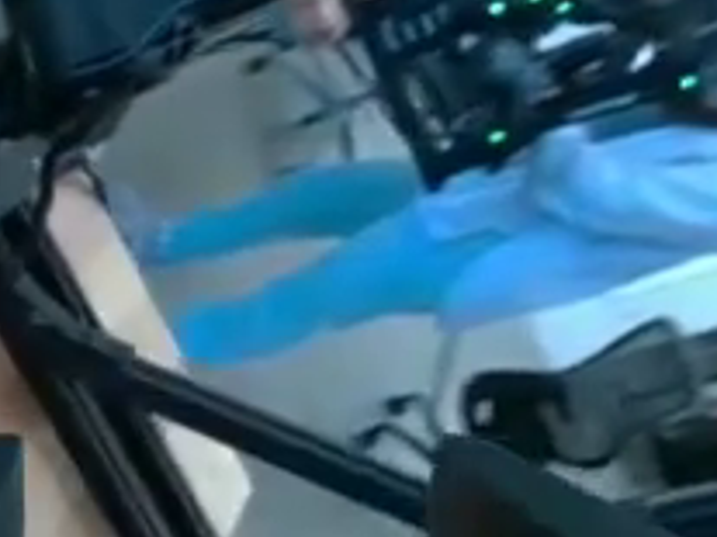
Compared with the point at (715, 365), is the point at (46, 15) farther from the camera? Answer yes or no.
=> no
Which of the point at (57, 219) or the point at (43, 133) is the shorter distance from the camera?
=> the point at (43, 133)
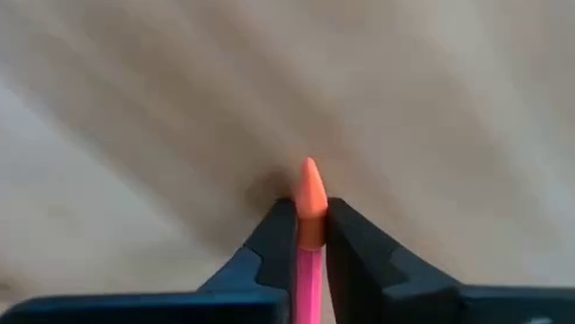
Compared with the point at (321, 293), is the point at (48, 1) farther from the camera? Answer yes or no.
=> no
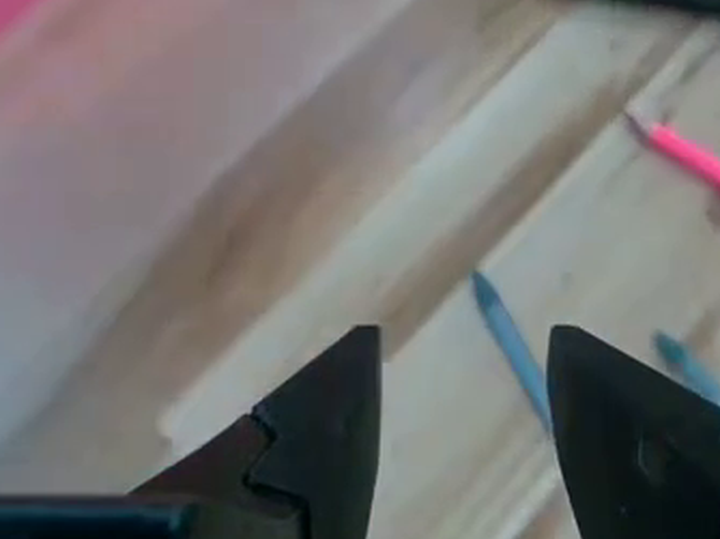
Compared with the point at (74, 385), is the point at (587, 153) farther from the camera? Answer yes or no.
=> yes
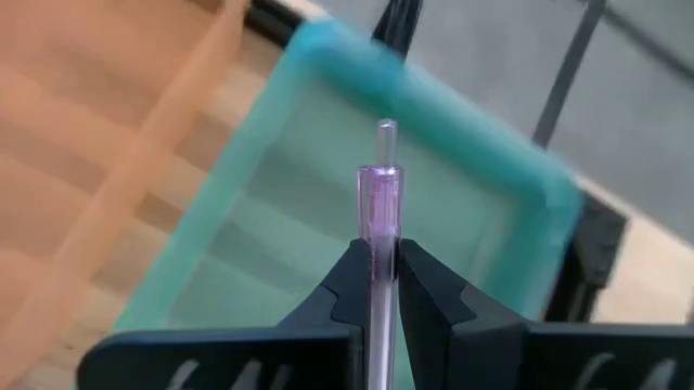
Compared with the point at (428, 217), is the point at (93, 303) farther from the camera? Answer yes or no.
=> no
